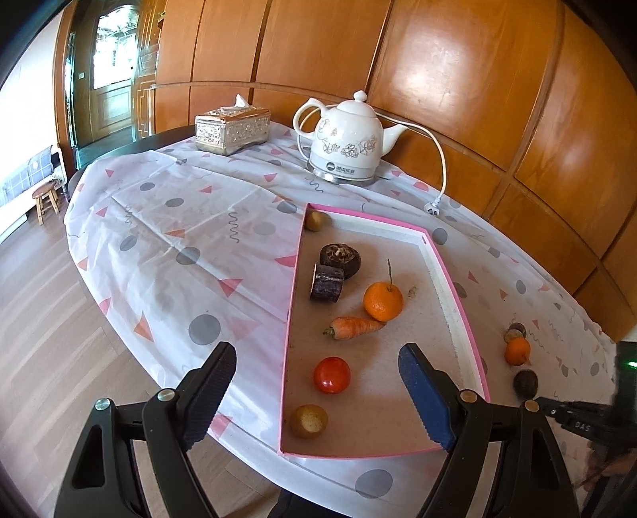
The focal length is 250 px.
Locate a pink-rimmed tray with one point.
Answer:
(302, 255)

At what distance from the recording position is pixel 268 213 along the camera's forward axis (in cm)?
35.0

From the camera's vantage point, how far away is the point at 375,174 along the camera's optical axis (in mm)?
545

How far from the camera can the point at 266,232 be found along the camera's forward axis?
0.319m

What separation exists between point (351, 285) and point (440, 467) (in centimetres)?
21.6

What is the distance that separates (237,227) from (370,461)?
308 mm

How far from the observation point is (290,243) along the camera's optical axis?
1.020 feet

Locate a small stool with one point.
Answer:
(44, 189)

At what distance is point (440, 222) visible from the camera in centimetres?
39.2

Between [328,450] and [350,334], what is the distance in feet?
0.337

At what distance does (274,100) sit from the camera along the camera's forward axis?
59.1 cm

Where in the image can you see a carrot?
[356, 326]

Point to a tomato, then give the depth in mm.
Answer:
[333,374], 174 mm

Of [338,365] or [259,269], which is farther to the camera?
[259,269]

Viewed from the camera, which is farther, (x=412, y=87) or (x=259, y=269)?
(x=412, y=87)

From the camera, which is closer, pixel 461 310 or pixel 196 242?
pixel 461 310

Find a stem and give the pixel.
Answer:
[389, 273]

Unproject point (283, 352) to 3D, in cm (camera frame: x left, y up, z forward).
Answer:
(2.9, -6.5, 20.6)

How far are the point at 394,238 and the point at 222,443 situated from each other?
0.343 m

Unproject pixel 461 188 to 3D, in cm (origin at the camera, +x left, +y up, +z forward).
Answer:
(-34.5, 21.4, 48.4)

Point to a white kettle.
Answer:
(344, 139)

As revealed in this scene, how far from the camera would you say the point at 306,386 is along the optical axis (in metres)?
0.186

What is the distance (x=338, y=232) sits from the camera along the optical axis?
340 millimetres
